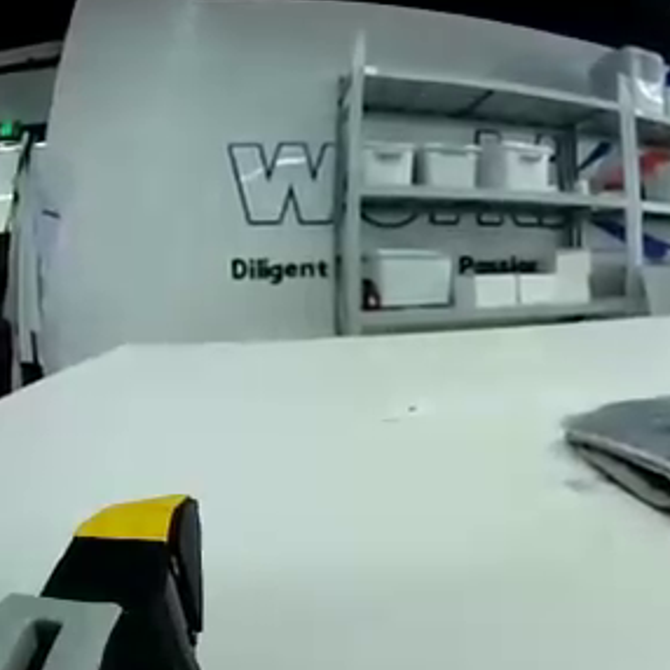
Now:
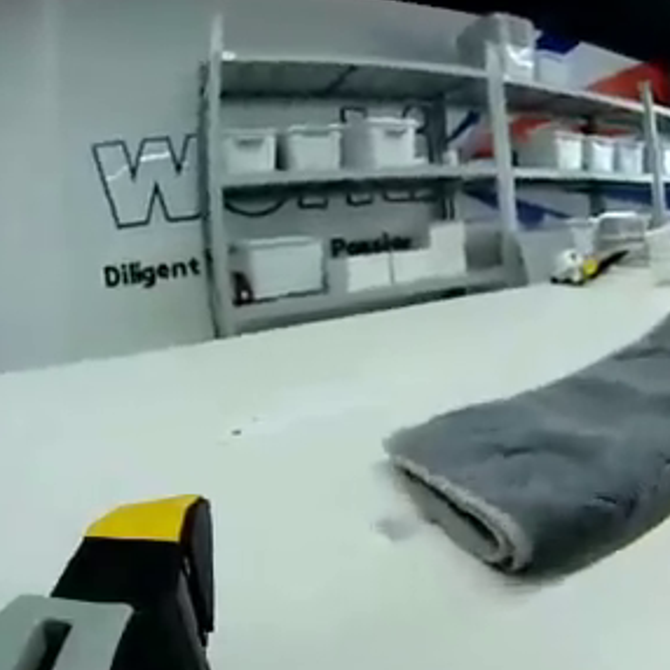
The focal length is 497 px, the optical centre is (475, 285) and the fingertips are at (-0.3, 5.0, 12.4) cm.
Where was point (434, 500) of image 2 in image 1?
[611, 463]
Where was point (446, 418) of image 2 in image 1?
[613, 407]
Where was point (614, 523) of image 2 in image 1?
out of view
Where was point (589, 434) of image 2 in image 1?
out of view
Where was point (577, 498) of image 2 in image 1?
out of view
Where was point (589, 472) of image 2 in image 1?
out of view
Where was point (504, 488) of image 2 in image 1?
out of view
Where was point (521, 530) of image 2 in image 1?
out of view
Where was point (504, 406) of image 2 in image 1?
[661, 402]
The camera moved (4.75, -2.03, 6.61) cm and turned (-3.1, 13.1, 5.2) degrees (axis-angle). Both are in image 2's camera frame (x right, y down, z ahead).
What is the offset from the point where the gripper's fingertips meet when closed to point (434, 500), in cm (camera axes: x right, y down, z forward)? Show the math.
Same point in image 1: (611, 463)
Lens distortion: significant, but it mostly cancels in the depth
Corrected for the turn = (611, 463) rotated by (3.1, -13.1, -5.2) degrees = (506, 420)
Shift in y = 420 - 500 = -80 px
Pixels from centre = 420 - 285 = 135 px
Depth = (focal length * move down - pixels from centre * move ahead) / shift = (497 * (-2.03) - 135 * 6.61) / (-80) = (-1008.91 - 892.35) / (-80) = -1901.26 / (-80) = 23.8 cm
Right of the camera: about -2.1 cm
Down from the camera: about 11.0 cm
From the fingertips = (right, down, depth) - fingertips = (-2.1, 11.0, 23.8) - (-0.3, 5.0, 12.4) = (-1.8, 6.0, 11.4) cm
If I closed now, would that point be between the fingertips? no
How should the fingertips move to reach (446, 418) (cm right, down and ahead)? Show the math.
Same point in image 1: (613, 407)
Lens distortion: too large to triangulate
Depth: about 31.4 cm
Right of the camera: about -1.9 cm
Down from the camera: about 8.6 cm
From the fingertips = (right, down, depth) - fingertips = (-1.9, 8.6, 31.4) - (-0.3, 5.0, 12.4) = (-1.6, 3.6, 19.0) cm
If I closed now, would that point be between the fingertips? no
